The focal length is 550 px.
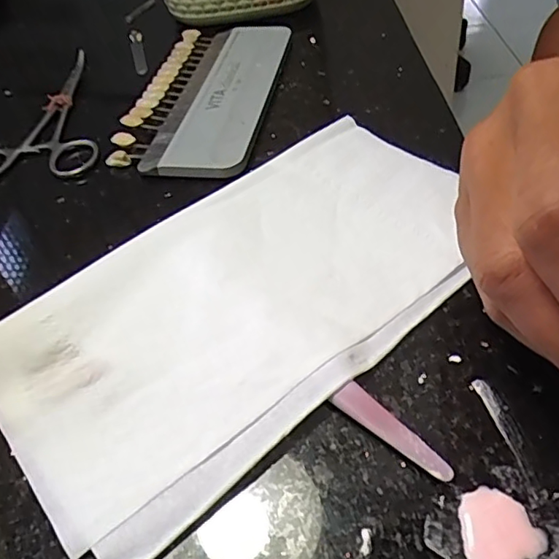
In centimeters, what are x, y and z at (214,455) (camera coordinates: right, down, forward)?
(-1.8, 4.9, 15.3)

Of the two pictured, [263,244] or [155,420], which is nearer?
[155,420]

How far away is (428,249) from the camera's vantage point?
0.658 feet

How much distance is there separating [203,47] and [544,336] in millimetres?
283

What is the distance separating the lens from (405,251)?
20.2 centimetres

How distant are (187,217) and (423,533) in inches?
5.58

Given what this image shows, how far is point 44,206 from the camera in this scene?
0.246m

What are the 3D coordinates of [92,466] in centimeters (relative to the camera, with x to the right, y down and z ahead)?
(-5.2, 5.2, 15.4)

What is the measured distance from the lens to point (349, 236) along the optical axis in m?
0.212

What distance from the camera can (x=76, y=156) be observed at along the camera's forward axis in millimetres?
280

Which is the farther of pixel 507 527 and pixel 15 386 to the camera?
pixel 15 386

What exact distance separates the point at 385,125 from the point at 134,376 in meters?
0.167

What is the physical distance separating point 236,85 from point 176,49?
0.057 m

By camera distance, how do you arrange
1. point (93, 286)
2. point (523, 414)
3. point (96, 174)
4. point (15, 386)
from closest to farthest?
point (523, 414), point (15, 386), point (93, 286), point (96, 174)

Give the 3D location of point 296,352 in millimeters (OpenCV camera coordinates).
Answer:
(5, 23, 173)

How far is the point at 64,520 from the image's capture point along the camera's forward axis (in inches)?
5.68

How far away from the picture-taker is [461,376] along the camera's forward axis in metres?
0.165

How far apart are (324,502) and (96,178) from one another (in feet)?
0.609

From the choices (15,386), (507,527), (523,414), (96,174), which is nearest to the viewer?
(507,527)

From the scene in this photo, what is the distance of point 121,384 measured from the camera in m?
0.171

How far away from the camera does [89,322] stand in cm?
18.9

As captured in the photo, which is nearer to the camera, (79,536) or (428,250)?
(79,536)

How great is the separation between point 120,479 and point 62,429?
0.085 ft
